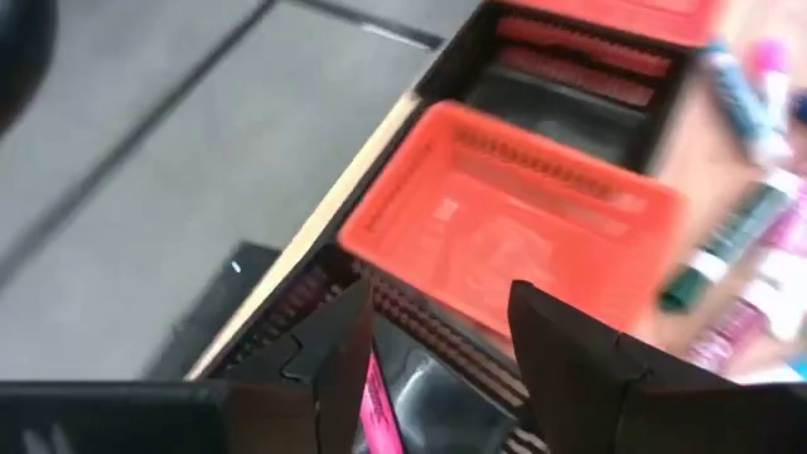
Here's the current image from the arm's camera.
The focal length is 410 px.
<question>Is the pink marker at pixel 772,54 left or right of the gripper, and by how much?</question>
<answer>25.9 cm to the right</answer>
<question>Determine if the end effector, advanced 40 cm along its pointing direction, would still be short of the pink marker at pixel 772,54. Write 1 for yes and 0 for no.</question>
<answer>0</answer>
